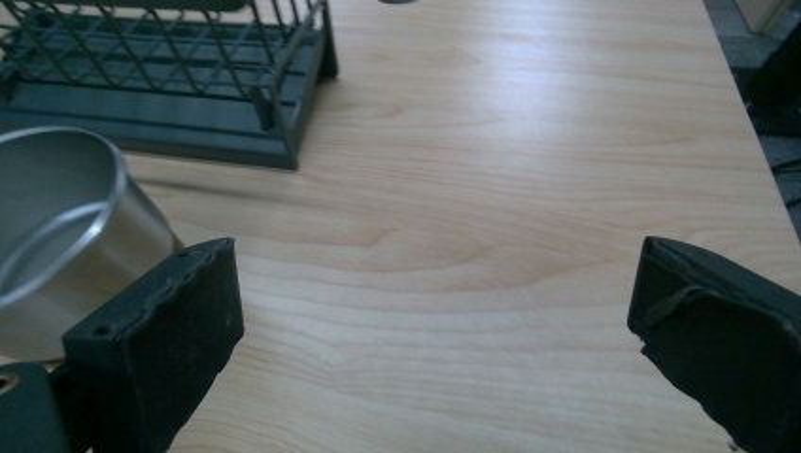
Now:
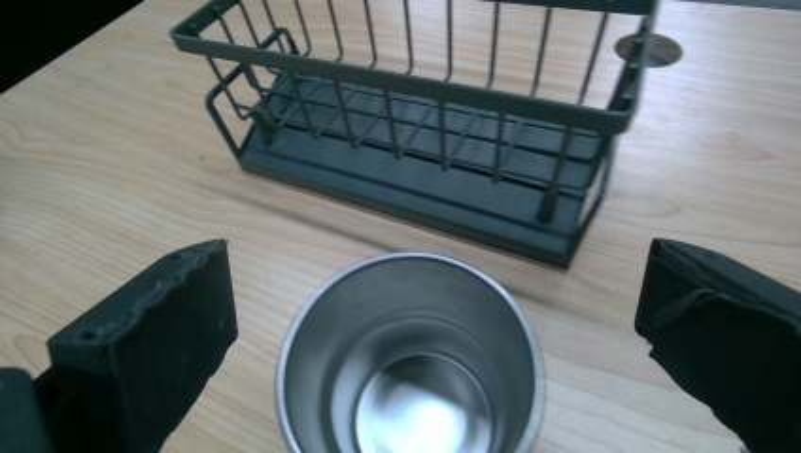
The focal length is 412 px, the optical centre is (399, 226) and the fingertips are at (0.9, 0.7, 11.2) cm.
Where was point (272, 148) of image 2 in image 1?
[14, 104]
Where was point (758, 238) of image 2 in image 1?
[457, 122]
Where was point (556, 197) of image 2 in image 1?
[273, 106]
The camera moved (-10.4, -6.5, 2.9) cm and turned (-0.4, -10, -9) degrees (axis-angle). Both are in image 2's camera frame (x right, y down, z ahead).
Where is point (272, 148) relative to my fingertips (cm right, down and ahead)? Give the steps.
Match in image 1: (14, 104)
Lens distortion: small
With the camera's turn undone = (14, 104) rotated by (0.4, 10, 9) degrees = (150, 70)
Shift in x = 150 - 272 = -122 px
Pixels from centre = 150 - 399 = -249 px
Depth = (focal length · move right - pixels from centre · move ahead) / shift = (412 · (-10.4) - (-249) · 2.9) / (-122) = (-4284.8 - (-722.1)) / (-122) = -3562.7 / (-122) = 29.2 cm
Right of the camera = (x - centre x) · depth / focal length = (272 - 399) · 29.2 / 412 = -9.0 cm
Down from the camera = (y - centre y) · depth / focal length = (148 - 226) · 29.2 / 412 = -5.5 cm
From the fingertips = (right, down, depth) - fingertips = (-9.0, -5.5, 29.2) - (0.9, 0.7, 11.2) = (-9.9, -6.2, 18.0) cm
Would closing now pinch that exact spot? no
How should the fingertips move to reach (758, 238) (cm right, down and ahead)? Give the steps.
Match in image 1: (457, 122)
Lens distortion: small
With the camera's turn undone = (457, 122) rotated by (0.4, 10, 9) degrees = (550, 131)
Shift in x = 550 - 758 = -208 px
Pixels from centre = 550 - 399 = 151 px
Depth = (focal length · move right - pixels from centre · move ahead) / shift = (412 · (-10.4) - 151 · 2.9) / (-208) = (-4284.8 - 437.9) / (-208) = -4722.7 / (-208) = 22.7 cm
Right of the camera ≈ 20.0 cm
Down from the camera ≈ 0.7 cm
From the fingertips = (right, down, depth) - fingertips = (20.0, 0.7, 22.7) - (0.9, 0.7, 11.2) = (19.1, 0.0, 11.5) cm
Would closing now pinch that exact spot? no
